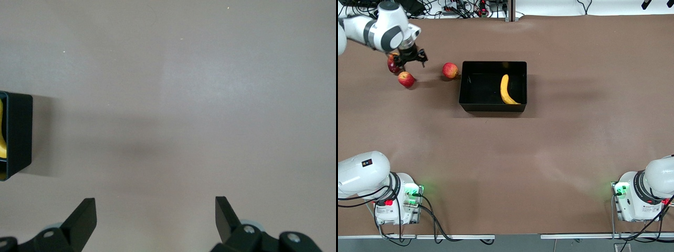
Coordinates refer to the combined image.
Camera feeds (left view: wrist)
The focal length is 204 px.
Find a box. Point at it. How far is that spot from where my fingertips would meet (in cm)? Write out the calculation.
Where the fingertips would meet: pixel (155, 200), depth ≈ 16.4 cm
Box: pixel (17, 134), depth ≈ 55.3 cm
Forward = object depth - fingertip depth = 55.3 - 16.4 = 38.9 cm
Right of the fingertips ≈ -40.8 cm
Down from the fingertips ≈ -4.0 cm
Total distance = sqrt(forward^2 + right^2 + down^2) = sqrt(38.9^2 + (-40.8)^2 + (-4.0)^2) = 56.5 cm
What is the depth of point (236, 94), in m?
0.578
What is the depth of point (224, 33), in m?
0.556
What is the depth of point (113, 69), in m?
0.586
